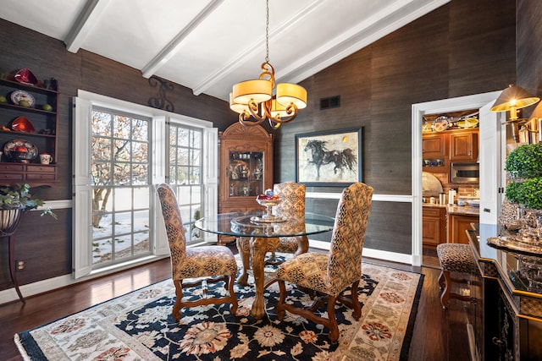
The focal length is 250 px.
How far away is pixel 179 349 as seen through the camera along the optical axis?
178 centimetres

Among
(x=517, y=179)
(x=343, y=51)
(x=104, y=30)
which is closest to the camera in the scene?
(x=517, y=179)

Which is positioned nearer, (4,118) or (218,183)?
(4,118)

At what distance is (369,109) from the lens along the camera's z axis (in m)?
4.02

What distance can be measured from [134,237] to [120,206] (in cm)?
50

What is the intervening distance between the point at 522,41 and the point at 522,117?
837mm

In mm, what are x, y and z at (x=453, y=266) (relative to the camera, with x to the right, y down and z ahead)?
(1616, 765, 2250)

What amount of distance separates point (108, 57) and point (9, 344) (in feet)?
10.1

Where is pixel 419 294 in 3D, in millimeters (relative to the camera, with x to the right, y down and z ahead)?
(1564, 1203, 2674)

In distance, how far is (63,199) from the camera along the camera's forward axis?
287cm

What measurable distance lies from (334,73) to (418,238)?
9.72 ft

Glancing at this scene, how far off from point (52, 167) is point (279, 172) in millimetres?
3474

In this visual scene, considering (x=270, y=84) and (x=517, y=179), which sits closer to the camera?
(x=517, y=179)

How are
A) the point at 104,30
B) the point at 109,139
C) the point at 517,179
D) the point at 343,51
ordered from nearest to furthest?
the point at 517,179, the point at 104,30, the point at 109,139, the point at 343,51

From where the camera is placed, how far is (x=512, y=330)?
1000mm

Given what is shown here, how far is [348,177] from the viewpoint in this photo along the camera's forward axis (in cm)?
423

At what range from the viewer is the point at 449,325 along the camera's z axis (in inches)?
82.7

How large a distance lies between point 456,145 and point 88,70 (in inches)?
233

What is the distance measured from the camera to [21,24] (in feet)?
8.42

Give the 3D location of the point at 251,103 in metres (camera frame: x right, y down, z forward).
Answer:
(-0.18, -0.70, 2.31)

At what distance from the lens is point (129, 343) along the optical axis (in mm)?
1845

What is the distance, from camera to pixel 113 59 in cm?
327

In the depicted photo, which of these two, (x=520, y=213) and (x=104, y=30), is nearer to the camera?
(x=520, y=213)
